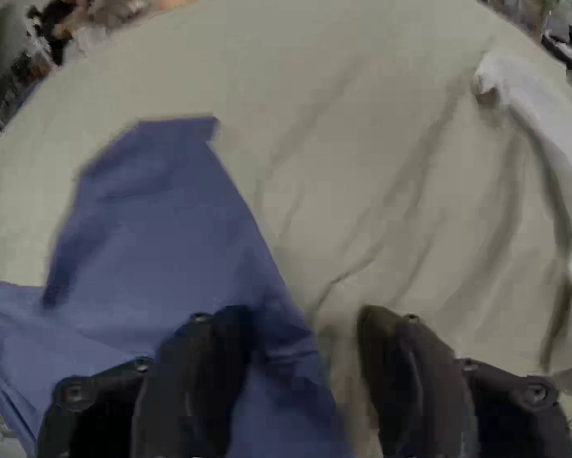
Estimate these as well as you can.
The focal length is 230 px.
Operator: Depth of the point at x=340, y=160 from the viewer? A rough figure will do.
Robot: 13 cm.
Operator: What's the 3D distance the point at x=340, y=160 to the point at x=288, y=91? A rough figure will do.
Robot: 8 cm.
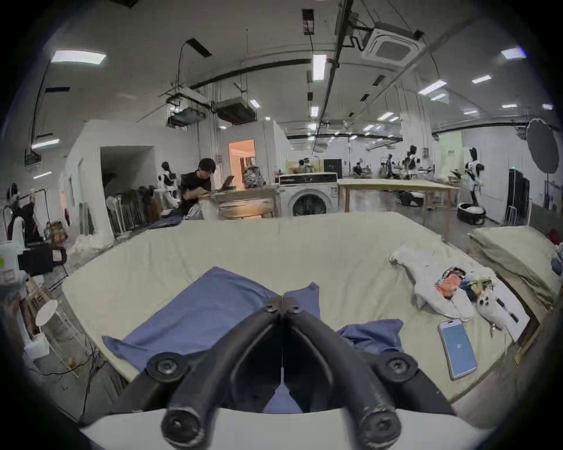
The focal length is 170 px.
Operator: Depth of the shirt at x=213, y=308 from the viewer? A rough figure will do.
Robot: 39 cm.
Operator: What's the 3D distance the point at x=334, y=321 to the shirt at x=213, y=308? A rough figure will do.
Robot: 31 cm.
